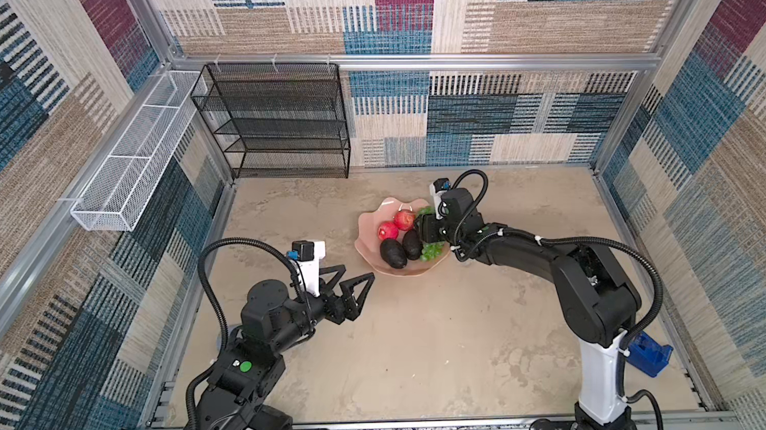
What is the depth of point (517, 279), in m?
0.986
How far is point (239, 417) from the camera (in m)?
0.511
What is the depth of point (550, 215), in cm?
112.8
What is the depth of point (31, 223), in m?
0.600
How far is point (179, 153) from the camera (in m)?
1.009
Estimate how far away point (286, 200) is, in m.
1.167
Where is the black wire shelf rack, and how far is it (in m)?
(264, 120), 1.124 m
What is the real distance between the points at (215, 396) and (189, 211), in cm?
67.5
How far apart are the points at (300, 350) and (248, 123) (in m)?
0.659
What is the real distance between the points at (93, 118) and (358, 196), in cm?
64.6
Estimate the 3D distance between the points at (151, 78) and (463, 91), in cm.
76.9
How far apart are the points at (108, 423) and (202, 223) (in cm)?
52.2
